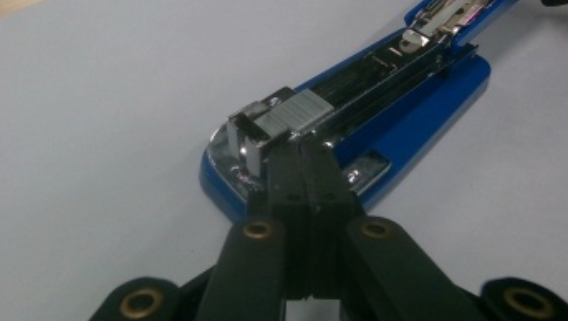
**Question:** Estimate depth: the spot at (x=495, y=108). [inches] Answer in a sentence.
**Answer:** The distance from the camera to the spot at (x=495, y=108) is 6.4 in.

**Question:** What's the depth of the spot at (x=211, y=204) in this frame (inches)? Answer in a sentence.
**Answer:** The depth of the spot at (x=211, y=204) is 5.1 in.

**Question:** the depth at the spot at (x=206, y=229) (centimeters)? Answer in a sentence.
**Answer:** The spot at (x=206, y=229) lies at roughly 12.3 cm from the camera.

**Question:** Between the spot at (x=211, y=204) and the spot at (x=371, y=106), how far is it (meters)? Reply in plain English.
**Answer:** Straight-line distance, the spot at (x=371, y=106) to the spot at (x=211, y=204): 0.066 m.

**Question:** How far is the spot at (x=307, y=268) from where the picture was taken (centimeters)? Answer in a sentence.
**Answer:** In camera coordinates, the spot at (x=307, y=268) has a depth of 7.7 cm.

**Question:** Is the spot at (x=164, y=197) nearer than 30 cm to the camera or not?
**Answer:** Yes

